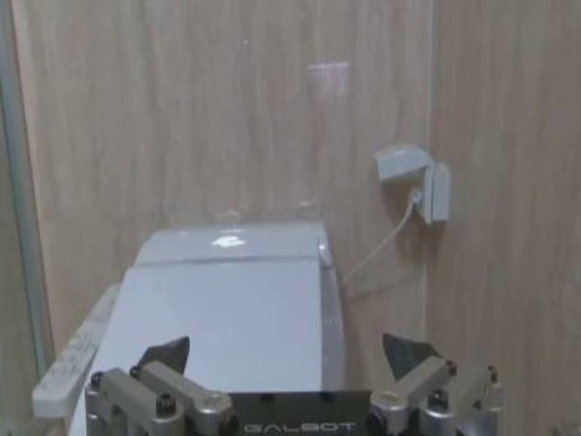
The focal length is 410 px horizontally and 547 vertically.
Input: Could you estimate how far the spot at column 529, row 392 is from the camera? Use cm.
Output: The distance from the camera to the spot at column 529, row 392 is 62.2cm.
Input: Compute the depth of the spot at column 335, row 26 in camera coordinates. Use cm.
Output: Relative to the camera, the spot at column 335, row 26 sits at a depth of 102.2cm.
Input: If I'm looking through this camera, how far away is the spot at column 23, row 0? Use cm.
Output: In camera coordinates, the spot at column 23, row 0 has a depth of 102.1cm.
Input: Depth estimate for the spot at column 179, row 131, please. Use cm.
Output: The depth at the spot at column 179, row 131 is 106.4cm.
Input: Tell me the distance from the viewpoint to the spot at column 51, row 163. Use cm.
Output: Measured from the camera, the spot at column 51, row 163 is 108.6cm away.
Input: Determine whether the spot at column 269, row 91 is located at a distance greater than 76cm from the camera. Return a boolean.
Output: True
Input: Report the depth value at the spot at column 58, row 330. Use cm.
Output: From where the picture was taken, the spot at column 58, row 330 is about 115.0cm away.
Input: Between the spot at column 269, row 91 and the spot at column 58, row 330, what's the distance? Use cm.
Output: distance from the spot at column 269, row 91 to the spot at column 58, row 330 is roughly 80.4cm
